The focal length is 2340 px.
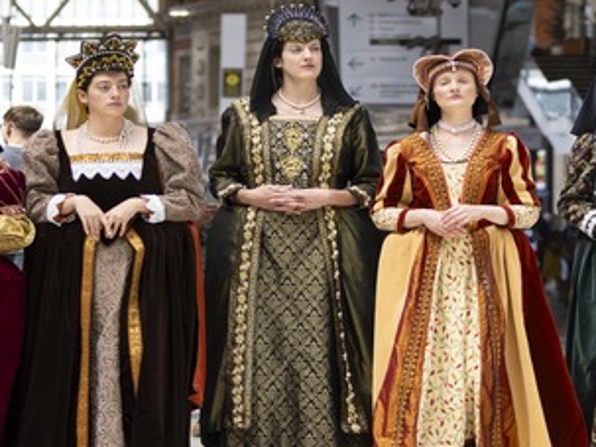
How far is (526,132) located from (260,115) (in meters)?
24.3

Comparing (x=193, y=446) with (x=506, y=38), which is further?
(x=506, y=38)

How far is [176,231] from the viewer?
326 inches

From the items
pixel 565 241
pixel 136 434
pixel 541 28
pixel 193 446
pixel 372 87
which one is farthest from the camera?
pixel 541 28

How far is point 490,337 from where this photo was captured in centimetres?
822

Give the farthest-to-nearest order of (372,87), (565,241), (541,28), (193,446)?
(541,28), (565,241), (372,87), (193,446)

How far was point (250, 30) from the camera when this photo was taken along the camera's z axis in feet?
193

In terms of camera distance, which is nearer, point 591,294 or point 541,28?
point 591,294

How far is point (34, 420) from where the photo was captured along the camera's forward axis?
26.3 ft

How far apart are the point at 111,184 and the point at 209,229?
0.61 metres

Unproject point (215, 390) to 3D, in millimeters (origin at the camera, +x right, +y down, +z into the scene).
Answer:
(-294, 597, 8375)

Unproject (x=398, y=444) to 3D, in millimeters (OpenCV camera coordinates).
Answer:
(351, 771, 8169)

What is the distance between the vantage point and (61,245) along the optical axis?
8151 millimetres

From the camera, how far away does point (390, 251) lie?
832 cm

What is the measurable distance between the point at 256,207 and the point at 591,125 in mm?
1305

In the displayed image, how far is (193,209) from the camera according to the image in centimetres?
822

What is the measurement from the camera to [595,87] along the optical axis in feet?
28.5

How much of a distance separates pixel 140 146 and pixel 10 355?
87cm

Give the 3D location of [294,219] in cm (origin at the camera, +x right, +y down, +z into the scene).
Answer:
(-1, -1, 840)

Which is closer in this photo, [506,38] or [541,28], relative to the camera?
[506,38]

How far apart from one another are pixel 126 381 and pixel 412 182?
1252 mm

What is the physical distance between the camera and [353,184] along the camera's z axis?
8.49m

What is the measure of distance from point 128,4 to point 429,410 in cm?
5486
